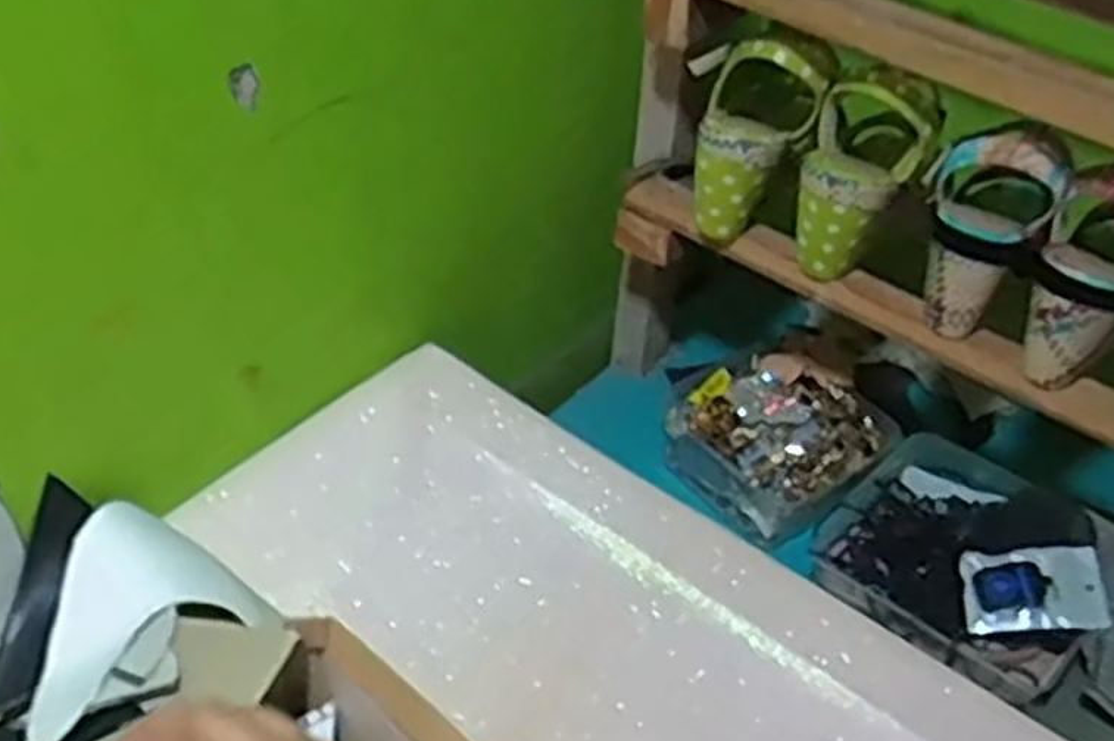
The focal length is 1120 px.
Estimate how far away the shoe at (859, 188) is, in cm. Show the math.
Edges: (899, 72), (818, 282)
True size across the line of sight ~ 15.6 cm
Apparent size = sqrt((899 - 818)**2 + (282 - 72)**2) = 225 px
Depth = focal length * true size / apparent size = 1120 * 15.6 / 225 = 77.7 cm
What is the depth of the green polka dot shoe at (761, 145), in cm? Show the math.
Edges: (796, 32), (703, 238)
True size across the line of sight ~ 16.3 cm
Apparent size = sqrt((796 - 703)**2 + (238 - 32)**2) = 226 px
Depth = focal length * true size / apparent size = 1120 * 16.3 / 226 = 80.8 cm
